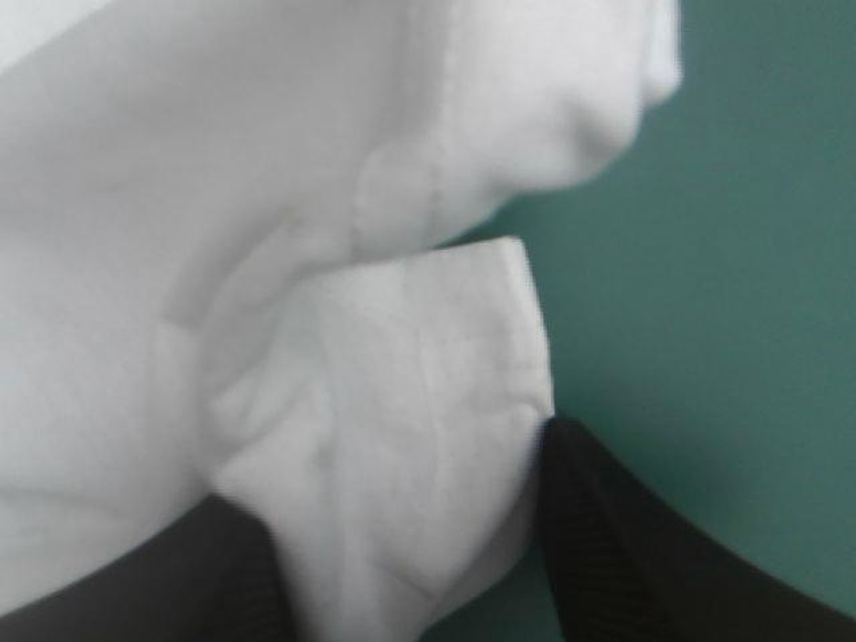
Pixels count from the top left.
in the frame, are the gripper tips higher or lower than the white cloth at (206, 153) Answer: In the frame, the gripper tips appear lower than the white cloth at (206, 153).
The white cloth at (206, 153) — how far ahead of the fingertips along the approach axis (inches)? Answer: Something like 1.0 inches.
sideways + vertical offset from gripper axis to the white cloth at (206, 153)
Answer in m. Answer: Go 0.044 meters left and 0.053 meters up.
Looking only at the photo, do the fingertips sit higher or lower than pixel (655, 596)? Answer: The fingertips are higher in the photo.
